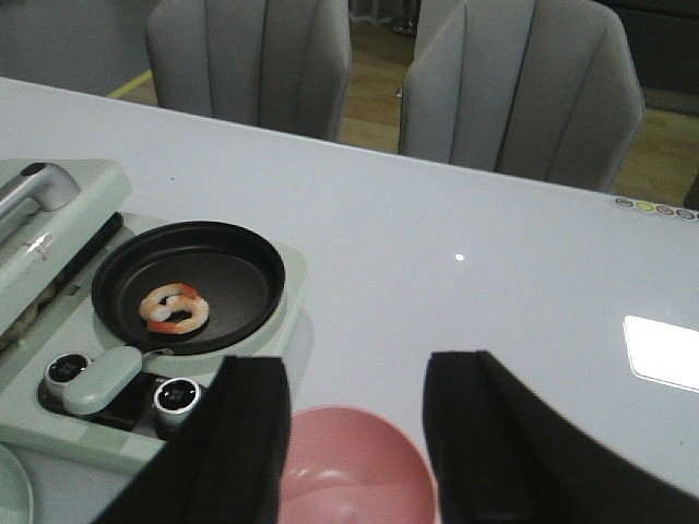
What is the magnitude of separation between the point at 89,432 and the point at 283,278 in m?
0.194

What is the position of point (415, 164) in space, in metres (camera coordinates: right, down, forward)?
(0.097, -0.135, 0.839)

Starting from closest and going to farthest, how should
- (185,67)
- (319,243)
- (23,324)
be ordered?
(23,324), (319,243), (185,67)

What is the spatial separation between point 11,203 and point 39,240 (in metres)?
0.035

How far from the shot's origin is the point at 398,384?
1.643ft

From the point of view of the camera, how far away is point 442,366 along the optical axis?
0.107 meters

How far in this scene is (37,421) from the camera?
0.383m

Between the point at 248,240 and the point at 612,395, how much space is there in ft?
1.248

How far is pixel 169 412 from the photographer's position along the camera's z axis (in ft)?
1.228

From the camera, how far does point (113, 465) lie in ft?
1.249

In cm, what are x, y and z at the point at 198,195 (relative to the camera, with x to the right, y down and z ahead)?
(-21.1, -7.4, 72.8)

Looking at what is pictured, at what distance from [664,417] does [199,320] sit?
1.410ft

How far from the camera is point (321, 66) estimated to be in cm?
116.5

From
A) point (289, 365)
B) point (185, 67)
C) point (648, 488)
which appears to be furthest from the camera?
point (185, 67)

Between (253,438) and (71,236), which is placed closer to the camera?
(253,438)

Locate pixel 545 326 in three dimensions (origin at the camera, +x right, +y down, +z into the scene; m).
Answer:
(0.206, 0.082, 0.576)

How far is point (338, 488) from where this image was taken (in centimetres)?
40.7

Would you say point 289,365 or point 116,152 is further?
point 116,152

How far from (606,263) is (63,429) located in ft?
1.992

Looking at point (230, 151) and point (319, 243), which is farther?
point (230, 151)

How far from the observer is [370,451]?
0.423 meters

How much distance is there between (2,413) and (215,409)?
385mm

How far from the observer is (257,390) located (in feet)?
0.315
